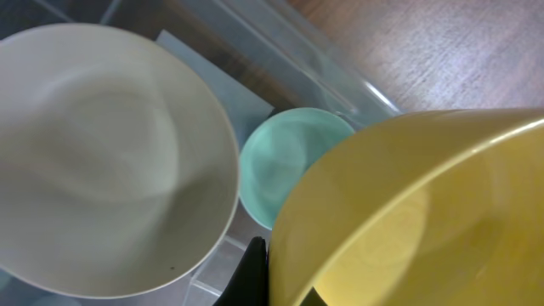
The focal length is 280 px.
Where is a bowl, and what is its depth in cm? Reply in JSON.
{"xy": [303, 132], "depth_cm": 26.7}
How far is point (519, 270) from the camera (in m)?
0.119
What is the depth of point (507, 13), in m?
0.303
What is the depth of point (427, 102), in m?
0.313
